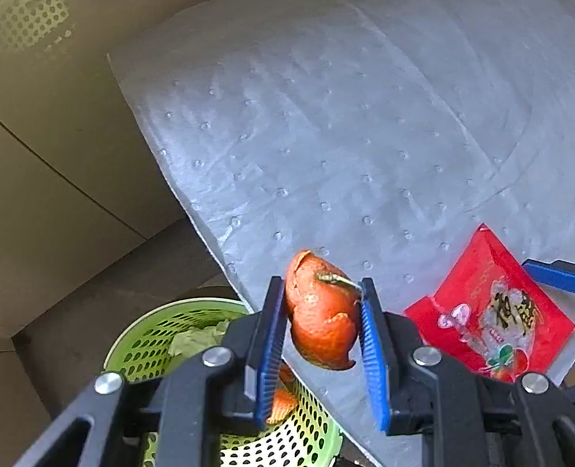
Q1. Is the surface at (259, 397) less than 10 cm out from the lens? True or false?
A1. True.

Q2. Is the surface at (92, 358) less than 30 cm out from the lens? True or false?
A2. False.

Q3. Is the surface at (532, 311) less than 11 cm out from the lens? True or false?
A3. False.

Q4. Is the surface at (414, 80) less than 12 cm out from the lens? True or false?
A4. False.

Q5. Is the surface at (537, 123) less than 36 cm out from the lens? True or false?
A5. True.

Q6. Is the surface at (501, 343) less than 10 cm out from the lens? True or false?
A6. False.

